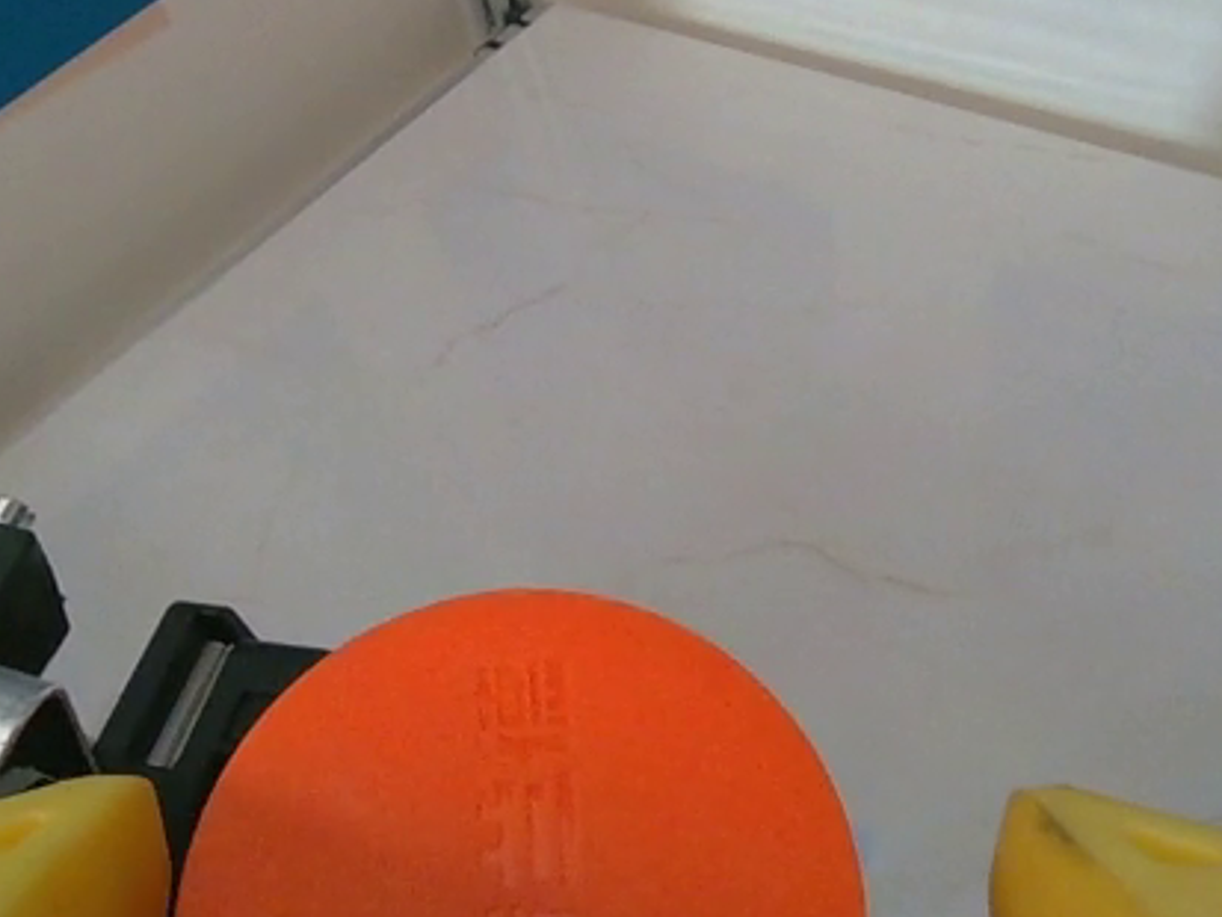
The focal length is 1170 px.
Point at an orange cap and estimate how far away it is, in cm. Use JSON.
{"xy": [525, 880], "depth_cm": 8.3}
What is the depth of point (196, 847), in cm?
8.4
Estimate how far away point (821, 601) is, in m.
0.478
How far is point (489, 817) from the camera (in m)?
0.085
